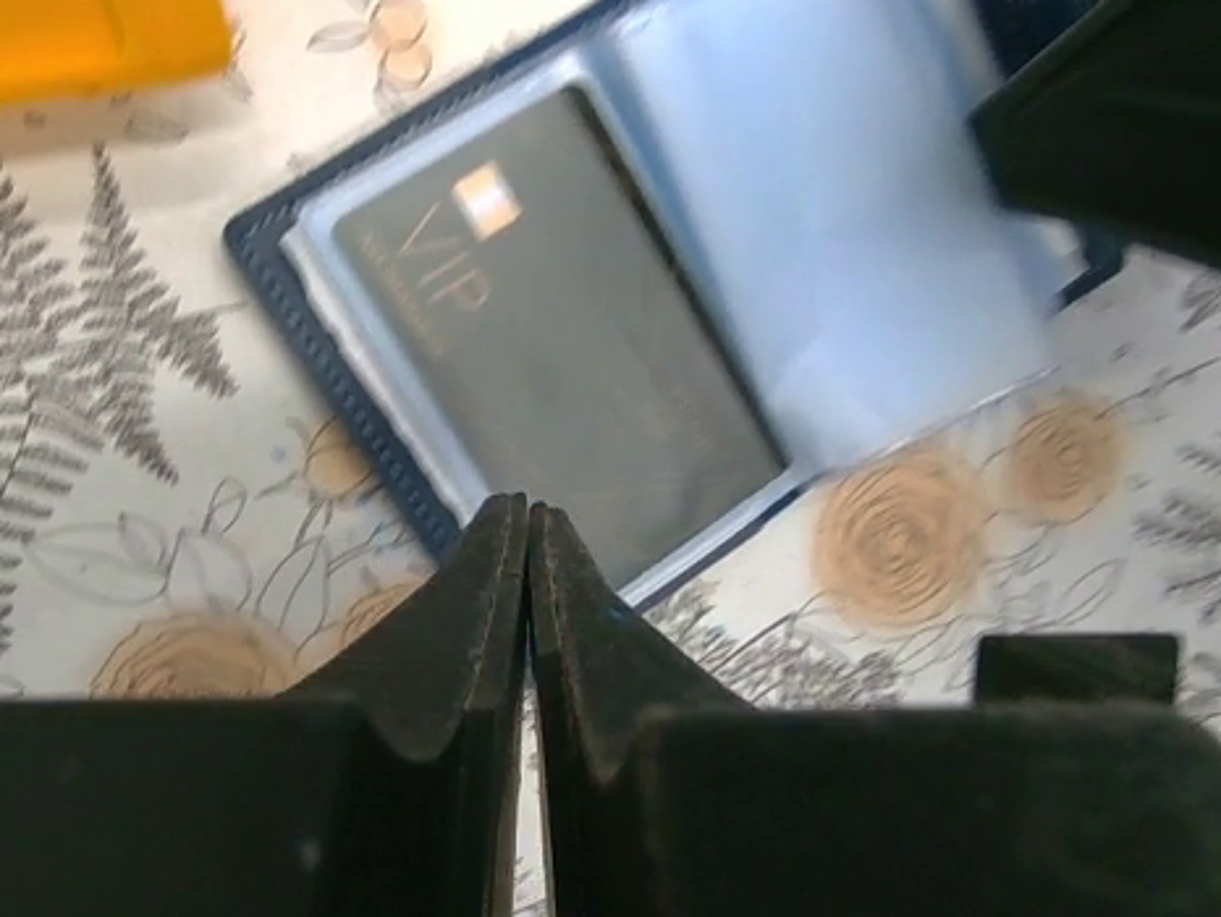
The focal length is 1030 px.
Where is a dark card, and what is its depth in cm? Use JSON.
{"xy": [520, 276], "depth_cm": 19.8}
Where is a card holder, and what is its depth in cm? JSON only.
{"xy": [771, 93], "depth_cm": 20.3}
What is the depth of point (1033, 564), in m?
0.226
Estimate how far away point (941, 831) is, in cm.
3.1
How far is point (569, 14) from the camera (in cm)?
19.5
